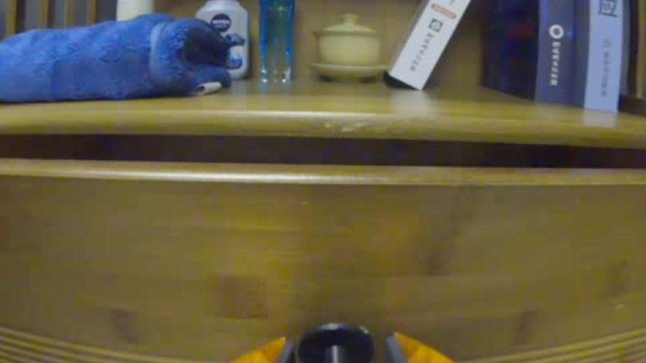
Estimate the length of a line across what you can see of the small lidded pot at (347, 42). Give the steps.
Actual size: about 6.7 cm
Opposite edges: (315, 47), (381, 47)
Apparent size = 381 - 315 = 66 px
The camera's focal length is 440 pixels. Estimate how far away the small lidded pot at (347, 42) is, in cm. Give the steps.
Depth = focal length * actual size / apparent size = 440 * 6.7 / 66 = 44.7 cm
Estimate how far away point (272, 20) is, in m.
0.429
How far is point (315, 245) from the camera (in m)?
0.150
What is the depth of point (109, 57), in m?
0.240
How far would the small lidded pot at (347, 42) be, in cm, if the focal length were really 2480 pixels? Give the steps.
Depth = focal length * actual size / apparent size = 2480 * 6.7 / 66 = 251.8 cm
